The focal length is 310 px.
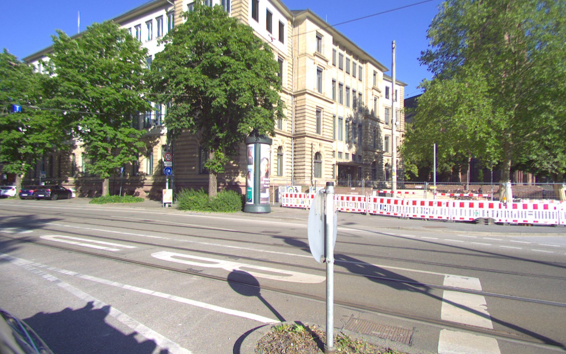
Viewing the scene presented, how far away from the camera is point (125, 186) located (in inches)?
1294

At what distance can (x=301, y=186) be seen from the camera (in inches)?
1127

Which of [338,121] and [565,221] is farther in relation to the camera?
[338,121]

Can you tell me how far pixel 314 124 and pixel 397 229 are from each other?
2277 centimetres

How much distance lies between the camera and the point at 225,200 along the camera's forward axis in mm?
18468

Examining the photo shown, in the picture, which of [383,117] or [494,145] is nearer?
[494,145]

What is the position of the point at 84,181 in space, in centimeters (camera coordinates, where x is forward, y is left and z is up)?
(3692, 2394, -57)

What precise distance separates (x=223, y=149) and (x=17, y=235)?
446 inches

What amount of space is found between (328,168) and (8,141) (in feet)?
109

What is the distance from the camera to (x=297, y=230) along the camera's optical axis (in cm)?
1126

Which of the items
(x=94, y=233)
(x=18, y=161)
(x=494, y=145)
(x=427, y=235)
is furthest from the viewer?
(x=18, y=161)

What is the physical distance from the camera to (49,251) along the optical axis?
6907 millimetres

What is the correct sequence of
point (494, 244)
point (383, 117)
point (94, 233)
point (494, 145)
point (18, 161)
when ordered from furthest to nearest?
point (383, 117) > point (18, 161) > point (494, 145) > point (94, 233) > point (494, 244)

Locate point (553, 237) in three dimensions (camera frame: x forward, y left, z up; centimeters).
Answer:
(1070, -909, -198)

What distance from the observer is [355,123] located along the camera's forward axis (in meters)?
42.8

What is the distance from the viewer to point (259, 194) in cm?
1806

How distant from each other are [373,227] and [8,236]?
12622mm

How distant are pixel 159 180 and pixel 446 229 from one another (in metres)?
26.2

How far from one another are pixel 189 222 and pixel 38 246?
20.8 feet

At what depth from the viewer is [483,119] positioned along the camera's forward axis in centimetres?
2487

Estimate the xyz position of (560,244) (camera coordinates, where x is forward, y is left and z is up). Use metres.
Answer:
(9.22, -8.02, -1.88)

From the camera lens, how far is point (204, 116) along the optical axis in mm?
19769

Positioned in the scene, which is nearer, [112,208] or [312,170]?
[112,208]
